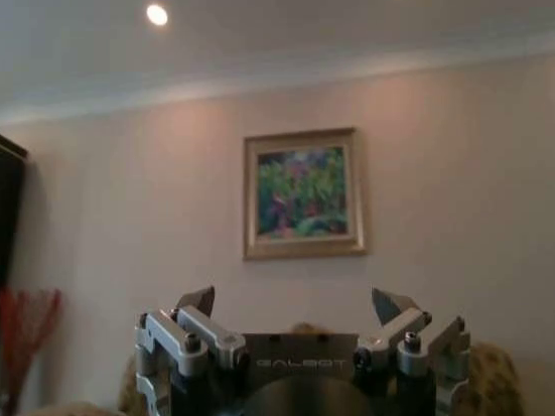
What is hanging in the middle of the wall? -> It is a colorful painting in a frame.
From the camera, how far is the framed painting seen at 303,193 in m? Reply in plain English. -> 2.22 metres from the camera.
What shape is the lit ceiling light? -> The lit ceiling light looks round.
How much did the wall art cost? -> The photo can't show what the wall art cost.
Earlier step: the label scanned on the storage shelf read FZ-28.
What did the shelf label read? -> FZ-28
